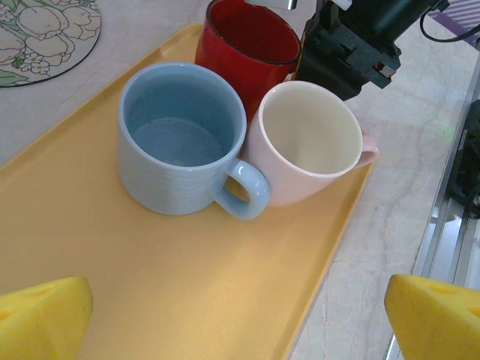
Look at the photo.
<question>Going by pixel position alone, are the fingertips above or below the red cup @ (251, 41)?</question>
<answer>Below.</answer>
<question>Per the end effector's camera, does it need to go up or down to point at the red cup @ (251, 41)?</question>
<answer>Up.</answer>
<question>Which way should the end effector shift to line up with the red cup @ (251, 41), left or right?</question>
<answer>Right.</answer>
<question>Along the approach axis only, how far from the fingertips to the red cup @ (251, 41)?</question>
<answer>24 cm.</answer>
